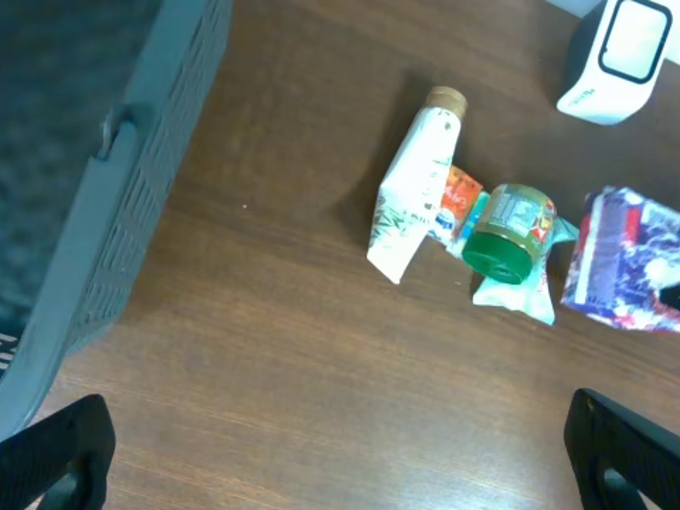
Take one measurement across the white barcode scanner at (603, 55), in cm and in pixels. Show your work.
Physical size ≈ 10.1 cm
Edge pixels: (570, 48), (659, 69)
Apparent size = √((659 − 570)² + (69 − 48)²) = 91 px
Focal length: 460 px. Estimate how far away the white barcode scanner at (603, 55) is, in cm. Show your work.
Depth = focal length × physical size / apparent size = 460 × 10.1 / 91 = 51.1 cm
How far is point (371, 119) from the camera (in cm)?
51.3
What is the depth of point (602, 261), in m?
0.459
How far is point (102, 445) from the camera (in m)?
0.093
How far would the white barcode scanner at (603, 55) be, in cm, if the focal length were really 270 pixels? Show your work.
Depth = focal length × physical size / apparent size = 270 × 10.1 / 91 = 30.0 cm
